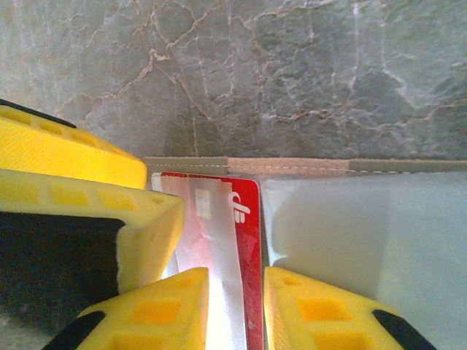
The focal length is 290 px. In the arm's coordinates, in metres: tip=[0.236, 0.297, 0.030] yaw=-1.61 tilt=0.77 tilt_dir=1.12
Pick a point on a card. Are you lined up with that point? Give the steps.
Card: pixel (248, 212)
Where the gripper would land if lowered vertically: (251, 271)
Error right in the image ≈ -0.002 m
Error up in the image ≈ 0.021 m
Image right, in the arm's axes = (cos(yaw), sin(yaw)) = (cos(-1.61), sin(-1.61)) = (-0.039, -0.999)
Image up, in the arm's axes = (-sin(yaw), cos(yaw)) = (0.999, -0.039)
Move = error right · image right + error up · image up = -0.002 · (-0.039, -0.999) + 0.021 · (0.999, -0.039) = (0.021, 0.001) m
Target = tip + move = (0.236, 0.297) + (0.021, 0.001) = (0.257, 0.298) m
Length of the move = √(0.021² + 0.001²) = 0.021 m
Lined up (within 0.02 m)? 0.021 ≥ 0.02, so no
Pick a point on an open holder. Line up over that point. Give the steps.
Open holder: pixel (307, 165)
Where the gripper would land if lowered vertically: (251, 271)
Error right in the image ≈ 0.017 m
Error up in the image ≈ 0.038 m
Image right, in the arm's axes = (cos(yaw), sin(yaw)) = (cos(-1.61), sin(-1.61)) = (-0.039, -0.999)
Image up, in the arm's axes = (-sin(yaw), cos(yaw)) = (0.999, -0.039)
Move = error right · image right + error up · image up = 0.017 · (-0.039, -0.999) + 0.038 · (0.999, -0.039) = (0.037, -0.018) m
Target = tip + move = (0.236, 0.297) + (0.037, -0.018) = (0.273, 0.279) m
Length of the move = √(0.037² + (-0.018)²) = 0.041 m
Lined up before the move (within 0.02 m)? 0.041 ≥ 0.02, so no
